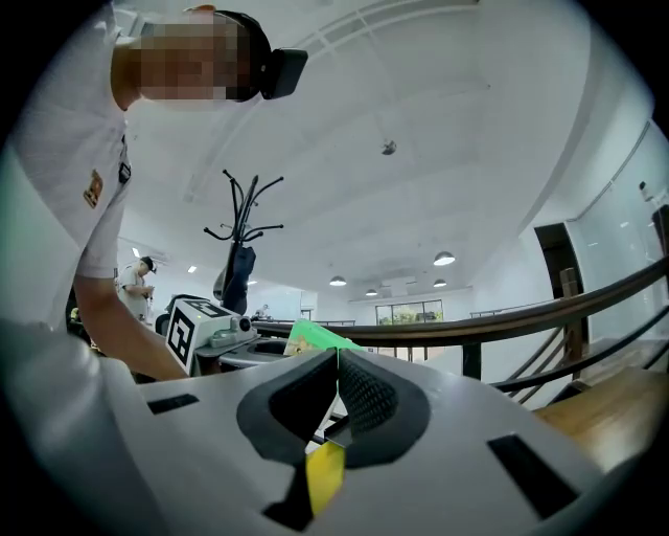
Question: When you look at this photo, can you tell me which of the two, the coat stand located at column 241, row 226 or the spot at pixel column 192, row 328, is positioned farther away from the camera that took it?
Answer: The coat stand located at column 241, row 226 is further away.

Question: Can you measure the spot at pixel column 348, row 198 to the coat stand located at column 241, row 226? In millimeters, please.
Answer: Best guess: 3178 millimeters.

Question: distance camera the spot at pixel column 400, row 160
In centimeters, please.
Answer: 249.2 centimeters from the camera.

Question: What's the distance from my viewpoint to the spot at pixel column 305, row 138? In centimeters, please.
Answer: The camera is 214.8 centimeters from the spot at pixel column 305, row 138.

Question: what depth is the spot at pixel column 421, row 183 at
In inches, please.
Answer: 114.7 inches or so.

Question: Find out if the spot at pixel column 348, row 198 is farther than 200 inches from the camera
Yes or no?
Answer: No.

